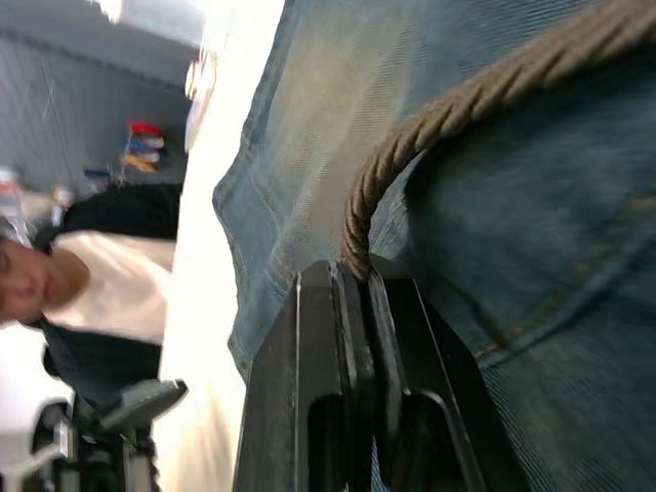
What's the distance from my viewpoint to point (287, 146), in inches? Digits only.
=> 9.4
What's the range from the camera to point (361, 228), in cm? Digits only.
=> 8.4
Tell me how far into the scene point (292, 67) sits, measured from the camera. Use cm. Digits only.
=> 25.6
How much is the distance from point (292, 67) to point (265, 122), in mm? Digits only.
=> 49
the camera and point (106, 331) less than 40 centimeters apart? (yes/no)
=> No.
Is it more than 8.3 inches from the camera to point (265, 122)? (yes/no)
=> Yes.
